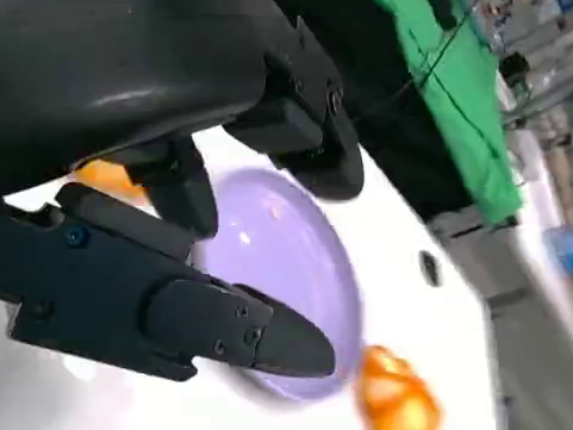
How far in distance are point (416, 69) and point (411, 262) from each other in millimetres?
330

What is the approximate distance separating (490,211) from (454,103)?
0.219m

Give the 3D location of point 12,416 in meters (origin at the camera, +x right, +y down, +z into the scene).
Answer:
(-0.128, 0.095, 0.212)

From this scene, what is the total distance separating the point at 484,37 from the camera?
1332 mm

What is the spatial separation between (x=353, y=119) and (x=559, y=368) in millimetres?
3318

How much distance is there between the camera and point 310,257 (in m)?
0.446

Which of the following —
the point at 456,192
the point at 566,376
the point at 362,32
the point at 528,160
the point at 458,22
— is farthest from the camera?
the point at 566,376

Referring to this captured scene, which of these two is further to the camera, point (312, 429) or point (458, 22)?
point (458, 22)

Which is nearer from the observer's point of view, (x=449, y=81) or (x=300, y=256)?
(x=300, y=256)

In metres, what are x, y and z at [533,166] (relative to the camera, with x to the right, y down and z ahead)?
(0.754, -0.150, 1.454)

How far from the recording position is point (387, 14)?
28.93 inches

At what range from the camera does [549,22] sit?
5.174 m

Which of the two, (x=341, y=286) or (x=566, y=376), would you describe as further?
(x=566, y=376)

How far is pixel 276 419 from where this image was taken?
342 millimetres

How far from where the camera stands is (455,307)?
0.723 meters

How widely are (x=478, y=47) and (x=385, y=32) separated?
0.661m

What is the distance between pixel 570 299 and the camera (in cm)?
115.4

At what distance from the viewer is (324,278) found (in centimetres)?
44.7

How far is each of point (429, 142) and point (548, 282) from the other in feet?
1.510

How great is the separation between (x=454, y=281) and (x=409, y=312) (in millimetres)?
208

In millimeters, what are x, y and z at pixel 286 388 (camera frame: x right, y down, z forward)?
(0, 130, 346)

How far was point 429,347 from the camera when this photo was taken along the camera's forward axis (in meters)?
0.597

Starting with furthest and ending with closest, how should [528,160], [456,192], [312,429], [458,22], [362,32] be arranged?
[528,160] > [458,22] > [456,192] > [362,32] > [312,429]
